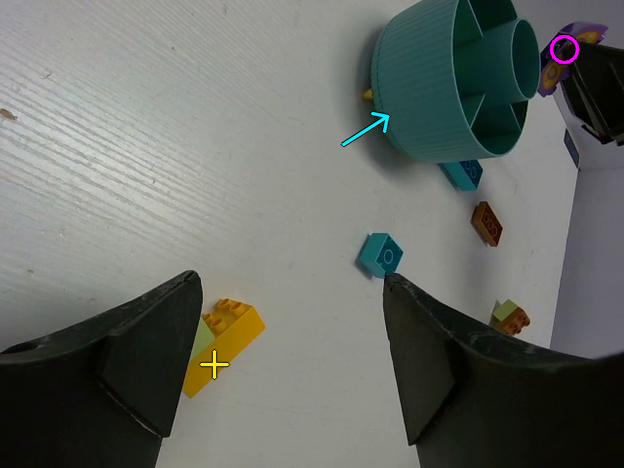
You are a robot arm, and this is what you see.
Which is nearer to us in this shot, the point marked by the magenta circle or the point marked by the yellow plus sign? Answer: point marked by the yellow plus sign
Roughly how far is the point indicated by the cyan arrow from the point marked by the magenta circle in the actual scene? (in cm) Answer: 16.1
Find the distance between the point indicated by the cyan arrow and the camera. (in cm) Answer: 33.7
